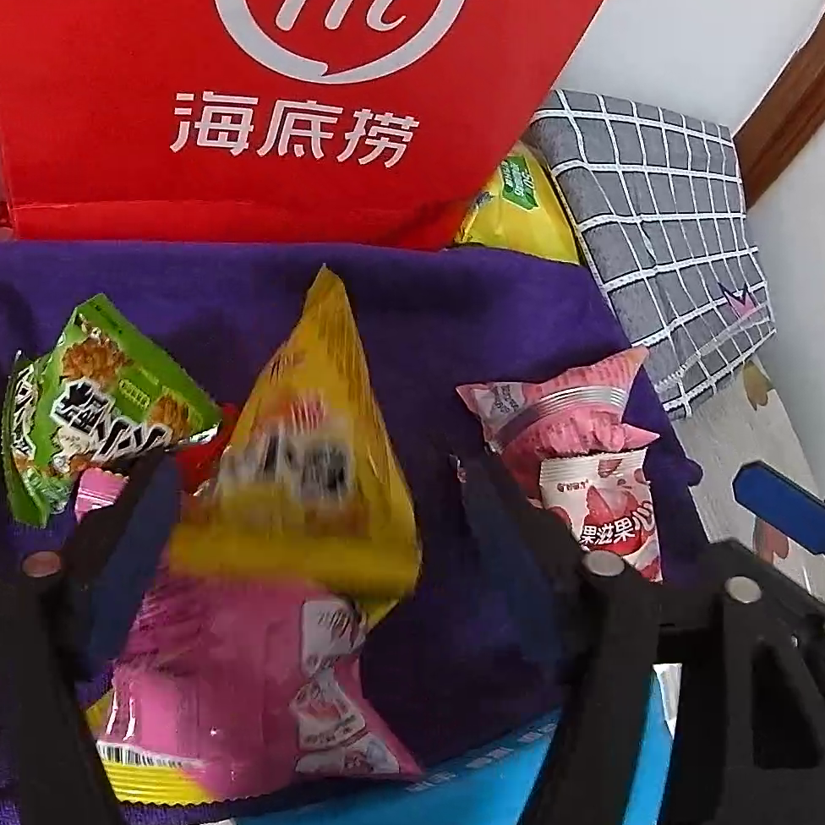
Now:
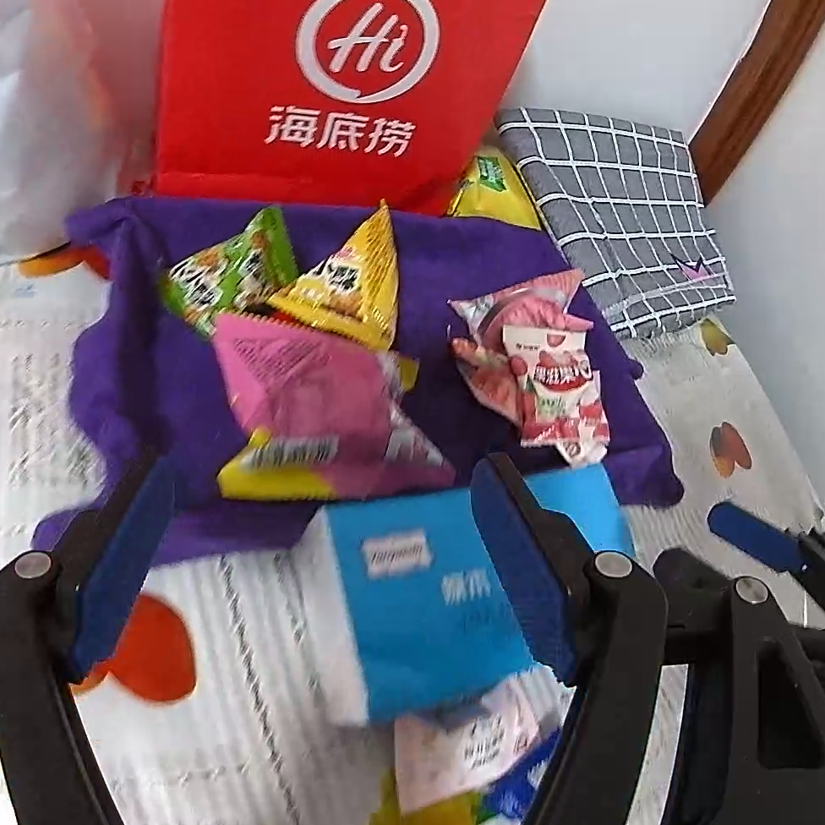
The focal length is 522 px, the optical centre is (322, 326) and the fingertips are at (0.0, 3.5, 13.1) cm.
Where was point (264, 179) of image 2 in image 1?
[174, 207]
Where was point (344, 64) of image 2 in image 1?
[300, 17]
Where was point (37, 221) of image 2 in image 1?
out of view
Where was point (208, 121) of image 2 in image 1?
[72, 124]
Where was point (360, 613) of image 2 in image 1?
out of view
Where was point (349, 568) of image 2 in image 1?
out of view
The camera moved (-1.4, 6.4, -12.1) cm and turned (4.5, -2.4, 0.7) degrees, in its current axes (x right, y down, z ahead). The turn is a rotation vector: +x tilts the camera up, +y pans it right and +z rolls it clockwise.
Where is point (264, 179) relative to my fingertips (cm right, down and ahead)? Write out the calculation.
Match in image 1: (174, 207)
Lens distortion: small
With the camera's turn undone = (174, 207) rotated by (-4.5, 2.4, -0.7) degrees = (198, 252)
Disparity in y = 252 − 179 = 73 px
Pixels from centre = 252 − 326 = -74 px
Depth = (focal length × move down − pixels from centre × move ahead) / disparity = (522 × 6.4 − (-74) × (-12.1)) / 73 = (3340.8 − 895.4) / 73 = 2445.4 / 73 = 33.5 cm
Right of the camera ≈ -3.8 cm
Down from the camera ≈ -9.7 cm
From the fingertips = (right, down, depth) − fingertips = (-3.8, -9.7, 33.5) − (0.0, 3.5, 13.1) = (-3.8, -13.2, 20.4) cm
Between the fingers? no
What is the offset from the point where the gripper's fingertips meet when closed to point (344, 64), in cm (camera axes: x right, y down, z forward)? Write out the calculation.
Match in image 1: (300, 17)
Lens distortion: too large to triangulate
Depth ≈ 27.4 cm
Right of the camera ≈ 1.3 cm
Down from the camera ≈ -15.1 cm
From the fingertips = (right, down, depth) − fingertips = (1.3, -15.1, 27.4) − (0.0, 3.5, 13.1) = (1.3, -18.6, 14.3) cm
Between the fingers? no
